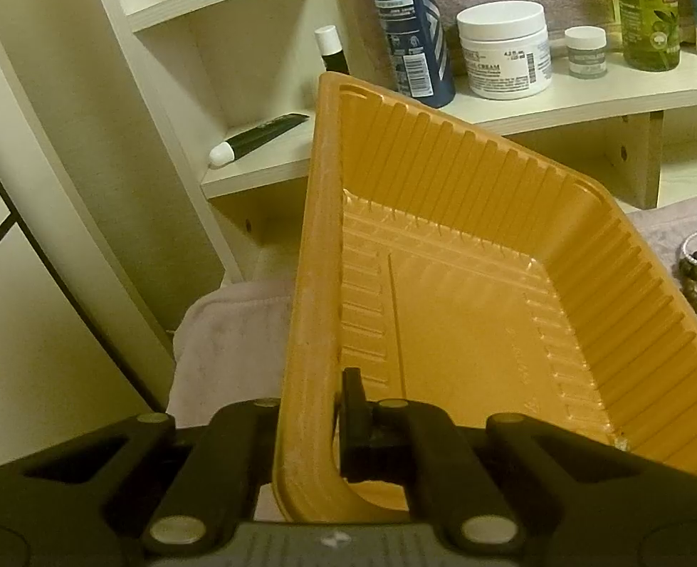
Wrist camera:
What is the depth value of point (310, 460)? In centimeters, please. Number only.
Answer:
9.6
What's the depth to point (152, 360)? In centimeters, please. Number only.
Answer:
57.1
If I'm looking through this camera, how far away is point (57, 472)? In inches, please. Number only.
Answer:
2.7
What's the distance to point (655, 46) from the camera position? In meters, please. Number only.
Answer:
0.309
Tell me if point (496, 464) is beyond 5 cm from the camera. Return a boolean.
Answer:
True
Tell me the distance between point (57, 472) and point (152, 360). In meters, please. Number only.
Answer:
0.538
